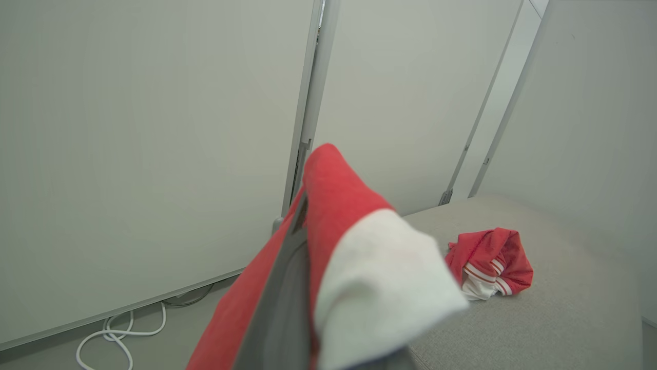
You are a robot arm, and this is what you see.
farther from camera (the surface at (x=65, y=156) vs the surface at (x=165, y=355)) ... surface at (x=165, y=355)
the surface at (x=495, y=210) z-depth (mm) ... 877
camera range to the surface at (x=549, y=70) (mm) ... 1050
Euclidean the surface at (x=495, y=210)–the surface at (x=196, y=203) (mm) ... 952
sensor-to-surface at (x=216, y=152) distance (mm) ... 588
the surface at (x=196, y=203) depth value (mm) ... 605
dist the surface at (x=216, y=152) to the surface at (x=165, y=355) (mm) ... 506
